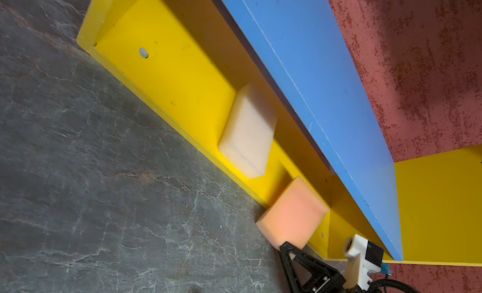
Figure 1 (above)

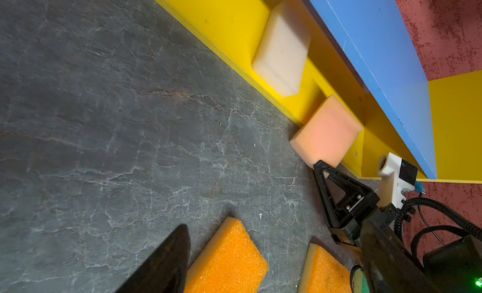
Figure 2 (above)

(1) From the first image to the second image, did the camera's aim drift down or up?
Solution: down
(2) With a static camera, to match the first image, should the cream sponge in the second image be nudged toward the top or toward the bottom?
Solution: toward the bottom
